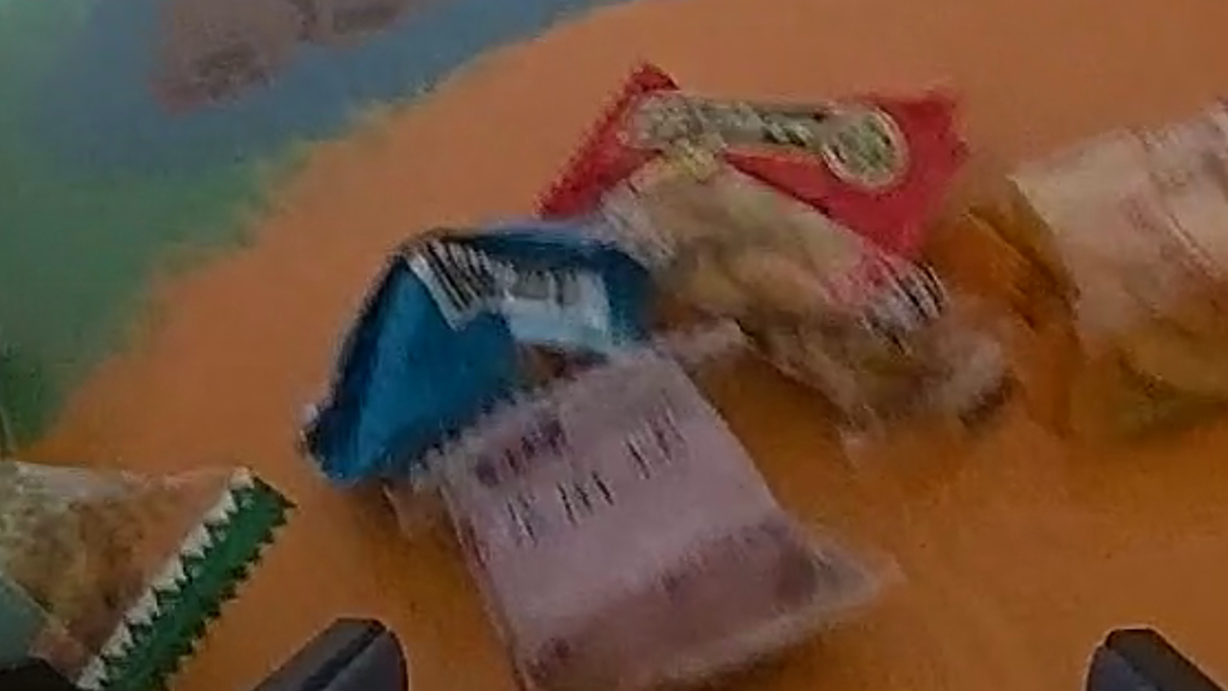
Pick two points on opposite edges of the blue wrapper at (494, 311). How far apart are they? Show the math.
True span ≈ 5.4 cm
Edges: (303, 421), (616, 243)
Apparent span = √((616 - 303)² + (421 - 243)²) = 360 px
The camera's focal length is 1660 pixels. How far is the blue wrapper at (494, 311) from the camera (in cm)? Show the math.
Depth = focal length · true span / apparent span = 1660 · 5.4 / 360 = 24.9 cm
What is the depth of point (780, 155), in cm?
26.0
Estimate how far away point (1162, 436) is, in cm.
21.8
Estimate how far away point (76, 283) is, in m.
0.336
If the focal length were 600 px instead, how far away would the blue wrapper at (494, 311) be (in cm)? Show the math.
Depth = focal length · true span / apparent span = 600 · 5.4 / 360 = 9.0 cm
